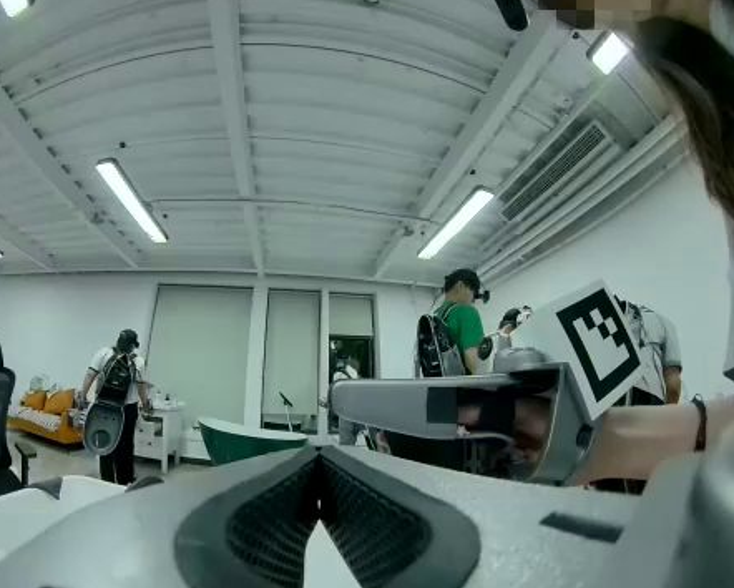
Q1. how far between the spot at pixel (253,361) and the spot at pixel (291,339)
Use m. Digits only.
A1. 0.64

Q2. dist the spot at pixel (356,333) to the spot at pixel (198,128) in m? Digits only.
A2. 3.16

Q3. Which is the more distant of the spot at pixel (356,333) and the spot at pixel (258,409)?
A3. spot at pixel (356,333)

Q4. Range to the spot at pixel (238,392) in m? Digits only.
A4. 2.93

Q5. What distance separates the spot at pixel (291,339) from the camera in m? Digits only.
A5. 3.46

